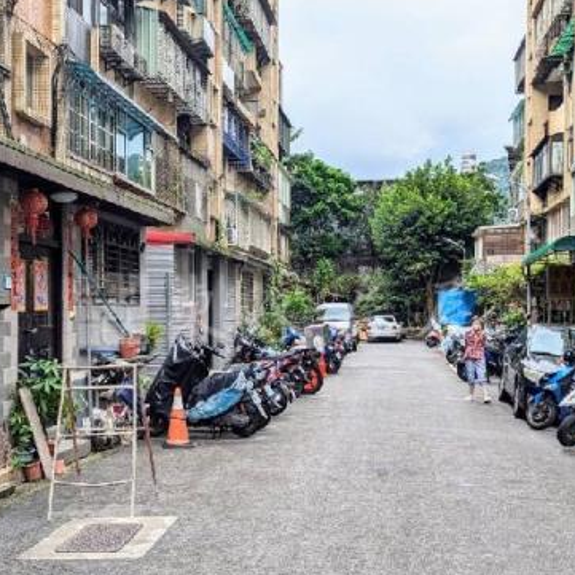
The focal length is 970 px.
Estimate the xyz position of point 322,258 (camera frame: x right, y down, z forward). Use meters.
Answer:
(2.17, -1.77, 60.09)

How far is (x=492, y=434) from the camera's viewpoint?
13468mm

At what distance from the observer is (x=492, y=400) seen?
62.4ft

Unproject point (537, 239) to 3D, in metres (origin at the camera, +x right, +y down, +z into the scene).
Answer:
(10.95, -2.09, 42.53)

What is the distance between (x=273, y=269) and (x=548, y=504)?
36.3 meters

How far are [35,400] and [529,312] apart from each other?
2829 cm

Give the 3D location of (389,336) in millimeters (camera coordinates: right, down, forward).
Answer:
(5100, 2479, 48408)

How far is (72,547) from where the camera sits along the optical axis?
6764 millimetres

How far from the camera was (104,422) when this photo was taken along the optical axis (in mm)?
11771

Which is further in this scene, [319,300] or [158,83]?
[319,300]

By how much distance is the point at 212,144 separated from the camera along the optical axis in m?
32.1

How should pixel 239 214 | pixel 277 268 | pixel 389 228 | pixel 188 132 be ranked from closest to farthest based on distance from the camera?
pixel 188 132
pixel 239 214
pixel 277 268
pixel 389 228

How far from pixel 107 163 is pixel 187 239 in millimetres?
2366

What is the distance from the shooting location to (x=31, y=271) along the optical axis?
476 inches

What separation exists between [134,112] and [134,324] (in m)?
5.27

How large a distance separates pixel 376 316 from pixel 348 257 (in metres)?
10.7

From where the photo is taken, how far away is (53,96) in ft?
52.3

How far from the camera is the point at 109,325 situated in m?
15.8

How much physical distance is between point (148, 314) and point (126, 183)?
2869mm

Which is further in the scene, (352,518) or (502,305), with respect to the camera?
(502,305)

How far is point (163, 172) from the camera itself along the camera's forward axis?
78.6 ft

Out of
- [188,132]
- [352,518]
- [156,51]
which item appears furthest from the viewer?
[188,132]

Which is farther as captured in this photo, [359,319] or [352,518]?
[359,319]
